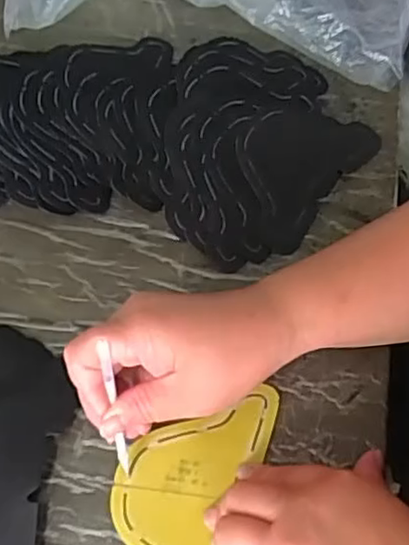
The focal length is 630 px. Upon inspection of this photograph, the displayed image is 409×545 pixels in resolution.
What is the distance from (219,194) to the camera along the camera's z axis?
18.79 inches

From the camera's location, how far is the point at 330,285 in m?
0.357

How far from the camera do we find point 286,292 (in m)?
0.354

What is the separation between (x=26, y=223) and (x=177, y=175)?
12.2 centimetres

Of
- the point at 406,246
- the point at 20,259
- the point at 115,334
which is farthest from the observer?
the point at 20,259

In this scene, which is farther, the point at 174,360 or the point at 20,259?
the point at 20,259

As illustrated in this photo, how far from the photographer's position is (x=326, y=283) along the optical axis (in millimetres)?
358

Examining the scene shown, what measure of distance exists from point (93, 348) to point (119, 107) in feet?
0.841

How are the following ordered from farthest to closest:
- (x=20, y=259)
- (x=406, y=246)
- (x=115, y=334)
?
(x=20, y=259), (x=406, y=246), (x=115, y=334)

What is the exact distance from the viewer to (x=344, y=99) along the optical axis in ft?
1.764

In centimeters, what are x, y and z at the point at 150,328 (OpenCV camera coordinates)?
(-2.7, 2.8, 33.0)

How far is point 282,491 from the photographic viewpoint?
1.100 ft

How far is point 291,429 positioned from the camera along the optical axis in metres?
0.405

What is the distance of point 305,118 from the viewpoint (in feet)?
1.659

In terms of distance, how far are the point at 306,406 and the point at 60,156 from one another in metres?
0.264

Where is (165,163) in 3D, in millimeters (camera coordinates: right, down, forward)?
(-30, -86, 489)

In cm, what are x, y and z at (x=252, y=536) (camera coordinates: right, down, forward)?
(2.4, 13.0, 32.5)

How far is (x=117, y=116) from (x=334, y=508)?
34.1 cm

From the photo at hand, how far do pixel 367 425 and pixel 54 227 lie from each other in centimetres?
26.7

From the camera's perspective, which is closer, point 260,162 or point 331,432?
point 331,432

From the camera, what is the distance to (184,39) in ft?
1.913

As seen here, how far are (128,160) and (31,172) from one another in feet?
0.247

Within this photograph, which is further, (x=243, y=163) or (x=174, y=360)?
(x=243, y=163)
